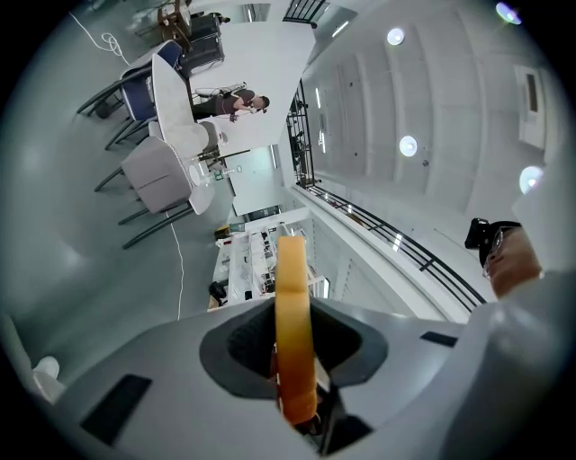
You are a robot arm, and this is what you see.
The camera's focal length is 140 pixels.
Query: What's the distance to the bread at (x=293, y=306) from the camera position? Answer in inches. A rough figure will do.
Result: Around 4 in.
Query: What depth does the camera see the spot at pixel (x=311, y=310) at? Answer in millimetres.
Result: Around 92 mm.
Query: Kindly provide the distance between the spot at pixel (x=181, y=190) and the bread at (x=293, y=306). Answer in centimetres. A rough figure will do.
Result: Around 86 cm.
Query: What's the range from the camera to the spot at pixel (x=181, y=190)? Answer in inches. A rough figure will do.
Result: Around 25 in.
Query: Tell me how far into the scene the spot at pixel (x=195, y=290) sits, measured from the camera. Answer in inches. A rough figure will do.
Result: Around 61 in.
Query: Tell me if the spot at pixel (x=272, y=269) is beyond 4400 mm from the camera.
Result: No.
